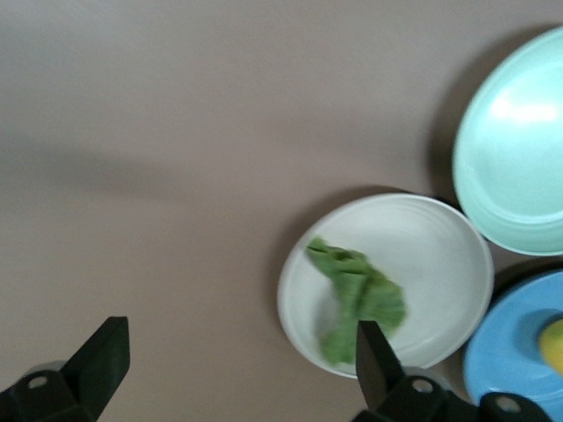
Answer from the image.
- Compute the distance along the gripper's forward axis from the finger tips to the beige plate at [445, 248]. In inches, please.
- Approx. 7.7 in.
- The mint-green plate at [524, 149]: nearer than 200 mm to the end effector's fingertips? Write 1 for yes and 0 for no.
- 0
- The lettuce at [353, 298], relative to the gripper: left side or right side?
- Right, no doubt.
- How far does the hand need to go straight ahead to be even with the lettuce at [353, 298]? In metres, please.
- Around 0.191 m to go.
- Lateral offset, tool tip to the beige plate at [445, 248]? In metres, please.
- 0.177 m to the right or so.
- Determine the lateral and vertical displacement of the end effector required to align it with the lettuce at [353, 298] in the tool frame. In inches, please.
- Move 3.5 in to the right and 2.1 in down.
